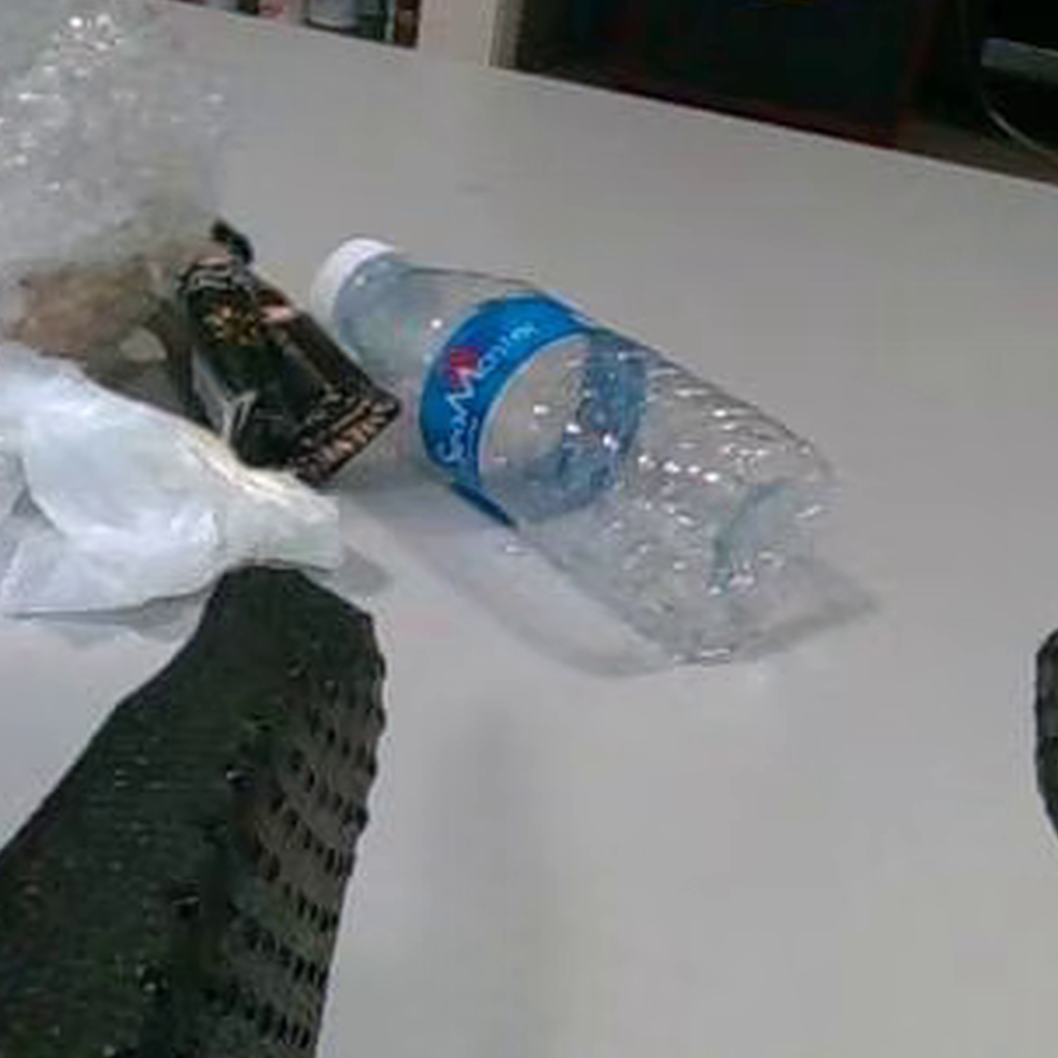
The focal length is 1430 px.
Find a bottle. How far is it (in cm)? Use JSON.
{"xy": [668, 497], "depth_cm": 30.1}
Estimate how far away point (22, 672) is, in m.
0.27
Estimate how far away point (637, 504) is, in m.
0.31
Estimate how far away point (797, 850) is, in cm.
25.9
